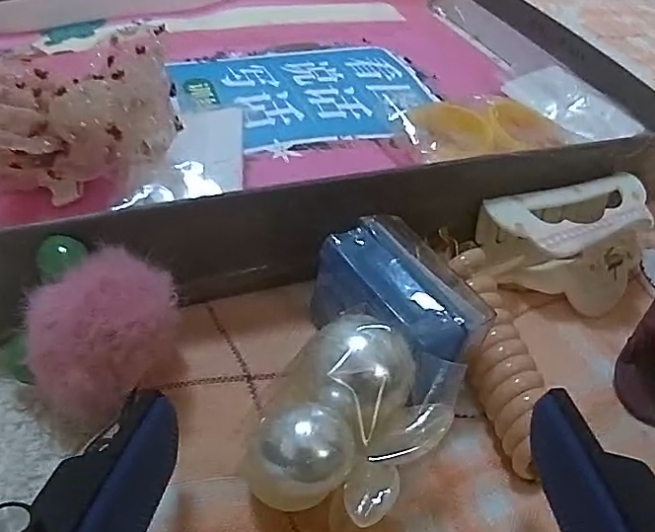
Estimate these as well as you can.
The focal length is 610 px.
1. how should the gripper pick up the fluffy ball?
close on it gently so the soft fluff doesn't get crushed or pulled.
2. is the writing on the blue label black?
no, it's white
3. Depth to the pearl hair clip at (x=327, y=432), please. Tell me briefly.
Estimated at 116 millimetres.
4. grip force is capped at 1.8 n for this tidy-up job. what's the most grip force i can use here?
1.8 n
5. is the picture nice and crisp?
not really, it's a bit soft and grainy, with bright glare on the shiny plastic.
